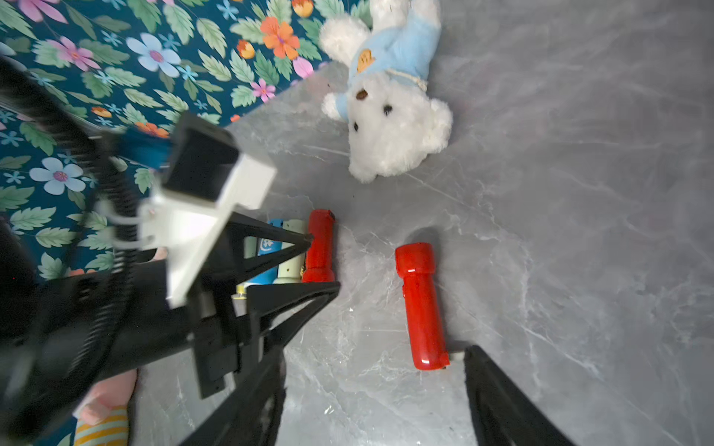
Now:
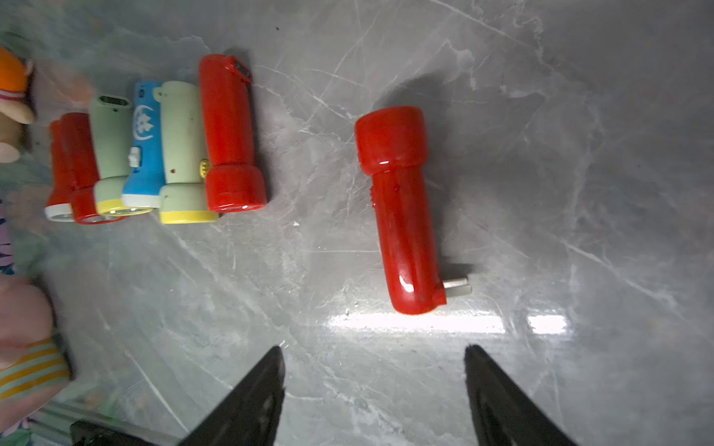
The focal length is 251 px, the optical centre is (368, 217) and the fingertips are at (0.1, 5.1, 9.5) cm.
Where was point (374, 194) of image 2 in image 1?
[405, 289]
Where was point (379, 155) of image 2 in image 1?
[408, 266]
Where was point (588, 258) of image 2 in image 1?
[538, 338]
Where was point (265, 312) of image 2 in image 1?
[319, 380]
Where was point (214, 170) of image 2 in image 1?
[308, 270]
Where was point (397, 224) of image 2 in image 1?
[418, 308]
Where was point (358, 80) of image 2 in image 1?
[396, 225]
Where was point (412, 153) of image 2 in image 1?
[427, 266]
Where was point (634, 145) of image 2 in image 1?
[550, 269]
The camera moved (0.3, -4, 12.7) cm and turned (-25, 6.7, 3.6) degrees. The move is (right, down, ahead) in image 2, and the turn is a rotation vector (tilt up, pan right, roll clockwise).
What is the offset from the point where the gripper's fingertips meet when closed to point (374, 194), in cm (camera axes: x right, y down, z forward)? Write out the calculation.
Same point in image 1: (405, 289)
Lens distortion: small, but non-square pixels can throw off triangulation
Depth by eye ~ 16.2 cm
Right of the camera = (x - centre x) * depth / focal length = (374 - 368) * 16.2 / 251 = 0.4 cm
Down from the camera = (y - centre y) * depth / focal length = (194 - 217) * 16.2 / 251 = -1.5 cm
Offset = (right, down, depth) - fingertips = (0.4, -1.5, 16.2) - (0.1, 5.1, 9.5) = (0.3, -6.6, 6.7) cm
Is that point where the fingertips would close? no
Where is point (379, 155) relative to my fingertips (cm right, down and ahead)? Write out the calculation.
Same point in image 1: (408, 266)
Lens distortion: small
Without the rotation = (408, 266) rotated by (25, -6.7, -3.6) degrees = (378, 153)
Shift in y = 153 - 155 = -2 px, too small to triangulate
Depth by eye ~ 15.1 cm
Right of the camera ~ 0.7 cm
Down from the camera ~ -3.5 cm
Offset = (right, down, depth) - fingertips = (0.7, -3.5, 15.1) - (0.1, 5.1, 9.5) = (0.6, -8.6, 5.6) cm
Is that point where the fingertips would close? no
